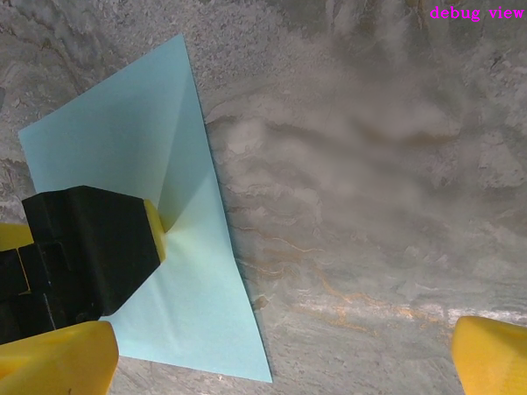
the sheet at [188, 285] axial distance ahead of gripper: 10.4 cm
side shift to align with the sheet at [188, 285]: Left by 5.9 cm
